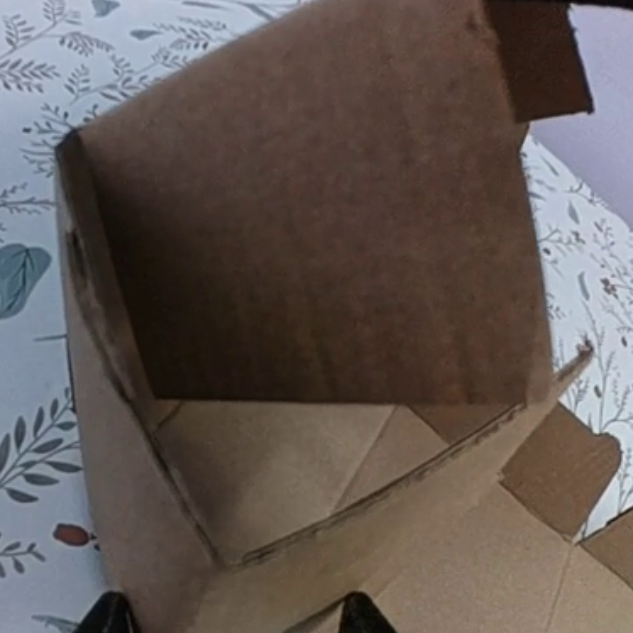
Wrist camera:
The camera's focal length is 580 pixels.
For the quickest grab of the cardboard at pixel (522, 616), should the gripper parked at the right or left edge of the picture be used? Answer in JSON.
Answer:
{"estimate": "right"}
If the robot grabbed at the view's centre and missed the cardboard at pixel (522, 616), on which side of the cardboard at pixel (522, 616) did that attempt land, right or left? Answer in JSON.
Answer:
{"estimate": "left"}
